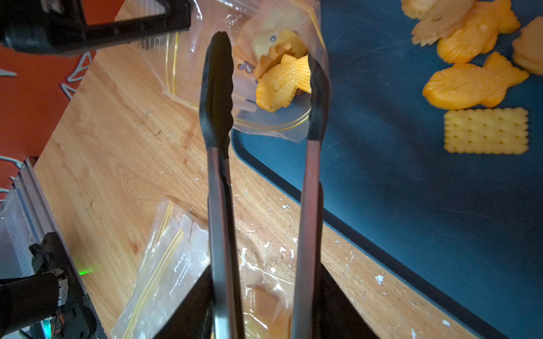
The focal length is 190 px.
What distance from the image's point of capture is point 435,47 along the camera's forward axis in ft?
0.573

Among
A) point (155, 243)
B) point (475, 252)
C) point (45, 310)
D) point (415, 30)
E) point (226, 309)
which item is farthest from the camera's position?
point (45, 310)

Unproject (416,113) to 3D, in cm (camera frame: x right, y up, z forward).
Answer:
(13.7, 4.4, 17.3)

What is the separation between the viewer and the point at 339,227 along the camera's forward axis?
0.588 feet

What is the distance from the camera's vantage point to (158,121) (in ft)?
0.983

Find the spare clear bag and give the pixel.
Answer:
[176,258]

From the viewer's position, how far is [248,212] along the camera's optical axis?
22.4 centimetres

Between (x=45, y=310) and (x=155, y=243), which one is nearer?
(x=155, y=243)

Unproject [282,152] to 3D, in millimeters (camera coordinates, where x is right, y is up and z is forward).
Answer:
(19, 14, 215)

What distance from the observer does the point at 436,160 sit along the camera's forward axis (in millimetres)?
163

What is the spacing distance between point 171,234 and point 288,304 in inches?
6.49

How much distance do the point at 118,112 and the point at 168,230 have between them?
0.232m

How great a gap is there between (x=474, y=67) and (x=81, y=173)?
555 millimetres

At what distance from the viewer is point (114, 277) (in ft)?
0.934

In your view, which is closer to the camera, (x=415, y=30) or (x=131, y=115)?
(x=415, y=30)

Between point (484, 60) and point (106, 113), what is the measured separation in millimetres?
517

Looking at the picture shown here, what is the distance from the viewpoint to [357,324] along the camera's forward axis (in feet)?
0.198

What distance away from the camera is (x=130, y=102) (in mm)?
331
